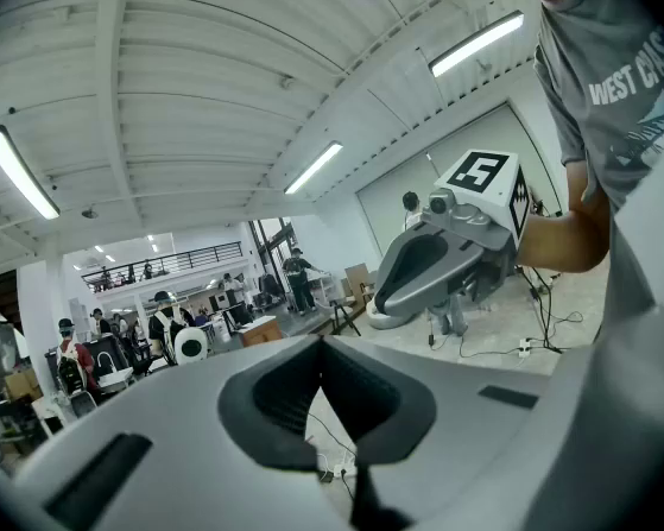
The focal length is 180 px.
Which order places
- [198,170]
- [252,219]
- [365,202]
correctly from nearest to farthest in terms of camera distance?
[198,170]
[252,219]
[365,202]

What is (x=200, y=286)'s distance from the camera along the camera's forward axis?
6.060 meters

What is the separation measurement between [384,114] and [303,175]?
140.9 cm

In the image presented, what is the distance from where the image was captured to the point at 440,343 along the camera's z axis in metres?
1.825

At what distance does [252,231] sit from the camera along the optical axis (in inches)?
245.09

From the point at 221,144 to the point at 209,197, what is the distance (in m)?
1.165

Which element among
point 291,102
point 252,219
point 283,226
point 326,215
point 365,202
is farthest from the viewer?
point 283,226

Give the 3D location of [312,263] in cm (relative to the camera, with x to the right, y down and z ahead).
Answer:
(-54.4, -6.6, 511.8)

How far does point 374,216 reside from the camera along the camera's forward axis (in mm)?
3802

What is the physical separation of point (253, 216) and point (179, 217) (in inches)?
53.15

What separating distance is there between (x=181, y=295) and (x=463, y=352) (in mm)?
8234

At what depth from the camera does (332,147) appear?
185.0 cm

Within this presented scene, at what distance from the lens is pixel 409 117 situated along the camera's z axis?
211.1 cm

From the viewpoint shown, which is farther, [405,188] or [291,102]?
[405,188]

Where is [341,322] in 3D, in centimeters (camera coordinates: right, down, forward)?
(18.4, 107.7, 332.5)

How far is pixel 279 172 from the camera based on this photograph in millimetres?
2479

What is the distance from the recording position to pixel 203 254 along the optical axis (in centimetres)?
617.5

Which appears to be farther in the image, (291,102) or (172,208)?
(172,208)

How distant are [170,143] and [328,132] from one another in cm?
183.9

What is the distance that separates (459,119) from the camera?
6.825 feet

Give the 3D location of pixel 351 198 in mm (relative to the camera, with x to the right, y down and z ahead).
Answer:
(441, -1501, 3879)

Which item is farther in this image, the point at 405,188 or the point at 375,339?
the point at 405,188

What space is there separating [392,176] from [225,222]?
3.376 meters
